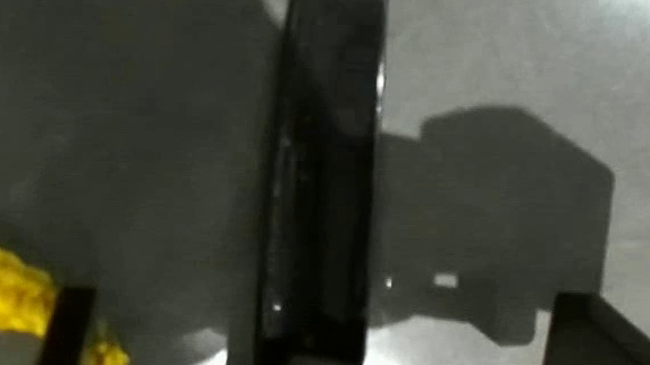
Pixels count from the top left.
the surface at column 194, row 215–the surface at column 541, row 276 distance - 72 mm
farther from viewpoint the surface at column 513, row 348 vs the surface at column 194, row 215 - the surface at column 513, row 348
distance the surface at column 580, row 276 to the surface at column 403, row 178 - 44 mm
distance from camera to the surface at column 479, row 308 - 175 mm
spatial distance the surface at column 117, row 27 to the surface at column 479, row 308 - 91 mm
the surface at column 580, row 276 range from camera - 180 mm
